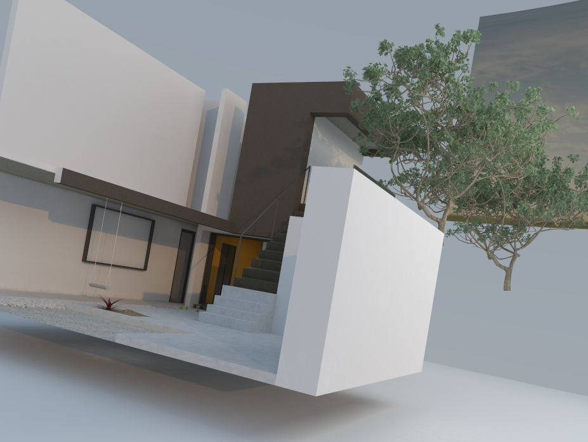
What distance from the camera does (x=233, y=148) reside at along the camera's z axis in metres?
15.6

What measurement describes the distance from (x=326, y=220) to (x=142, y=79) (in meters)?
9.23

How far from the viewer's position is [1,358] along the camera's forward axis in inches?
308

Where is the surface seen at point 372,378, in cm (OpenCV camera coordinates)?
(101, 202, 704)

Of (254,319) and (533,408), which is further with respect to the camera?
(533,408)

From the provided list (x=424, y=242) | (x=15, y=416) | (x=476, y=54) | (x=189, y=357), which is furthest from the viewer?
(x=476, y=54)

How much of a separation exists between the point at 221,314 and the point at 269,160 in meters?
4.68

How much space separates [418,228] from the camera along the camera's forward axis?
8.09 metres

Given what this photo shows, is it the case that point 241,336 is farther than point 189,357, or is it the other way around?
point 241,336

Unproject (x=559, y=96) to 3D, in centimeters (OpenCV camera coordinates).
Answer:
(1025, -479, 2210)

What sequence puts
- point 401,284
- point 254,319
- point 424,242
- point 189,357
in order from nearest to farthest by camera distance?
1. point 189,357
2. point 401,284
3. point 424,242
4. point 254,319

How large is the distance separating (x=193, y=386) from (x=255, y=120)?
25.5 feet

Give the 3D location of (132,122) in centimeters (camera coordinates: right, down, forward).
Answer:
(-376, -228, 1337)

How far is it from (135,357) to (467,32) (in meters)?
7.84

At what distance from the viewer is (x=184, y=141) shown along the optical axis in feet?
49.3

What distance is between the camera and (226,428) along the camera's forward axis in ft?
20.1

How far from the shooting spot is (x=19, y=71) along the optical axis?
35.4 ft

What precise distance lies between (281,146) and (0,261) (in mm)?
6559

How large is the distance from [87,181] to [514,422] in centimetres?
853

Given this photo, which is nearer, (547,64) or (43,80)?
(43,80)

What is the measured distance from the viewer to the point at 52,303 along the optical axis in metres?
9.87

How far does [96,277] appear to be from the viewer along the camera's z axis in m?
12.7

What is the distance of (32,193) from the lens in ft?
36.7
